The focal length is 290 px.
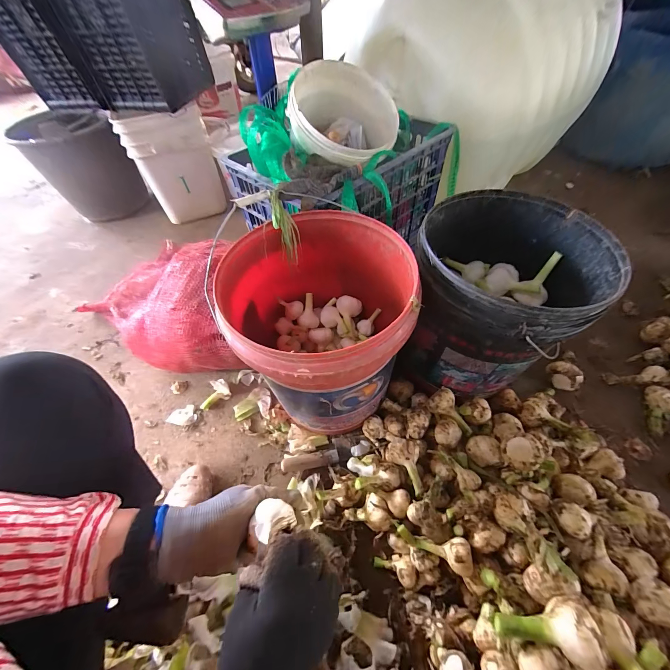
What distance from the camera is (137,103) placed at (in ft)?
2.915

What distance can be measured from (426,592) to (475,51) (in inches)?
44.28

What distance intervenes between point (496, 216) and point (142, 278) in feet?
3.149

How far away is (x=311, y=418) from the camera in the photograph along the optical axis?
574 millimetres

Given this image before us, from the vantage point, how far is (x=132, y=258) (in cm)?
102.2

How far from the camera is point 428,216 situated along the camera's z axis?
0.516 m

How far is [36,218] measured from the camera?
1228 millimetres

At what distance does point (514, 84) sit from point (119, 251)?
131.3 centimetres

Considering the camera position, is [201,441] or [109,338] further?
[109,338]

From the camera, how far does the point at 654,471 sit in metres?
0.614

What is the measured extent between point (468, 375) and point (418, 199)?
0.491 m

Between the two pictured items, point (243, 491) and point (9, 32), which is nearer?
point (243, 491)

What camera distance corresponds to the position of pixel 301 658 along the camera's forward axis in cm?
20.1

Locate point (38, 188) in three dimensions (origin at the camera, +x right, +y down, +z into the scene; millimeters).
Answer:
(-1360, -672, 1349)

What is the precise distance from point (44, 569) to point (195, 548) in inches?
4.32

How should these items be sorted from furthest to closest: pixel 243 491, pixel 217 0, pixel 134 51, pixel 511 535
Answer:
pixel 134 51, pixel 217 0, pixel 511 535, pixel 243 491

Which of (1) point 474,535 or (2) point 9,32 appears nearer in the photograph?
(1) point 474,535

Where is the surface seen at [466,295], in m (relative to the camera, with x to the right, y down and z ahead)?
(0.187, -0.057, 0.419)

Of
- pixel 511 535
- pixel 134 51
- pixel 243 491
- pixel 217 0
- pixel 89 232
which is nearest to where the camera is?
pixel 243 491

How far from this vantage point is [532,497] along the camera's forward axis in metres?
0.473

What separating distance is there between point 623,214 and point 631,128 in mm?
290

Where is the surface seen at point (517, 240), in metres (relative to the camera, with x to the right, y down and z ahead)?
(0.365, -0.189, 0.587)

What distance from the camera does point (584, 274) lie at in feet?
1.665
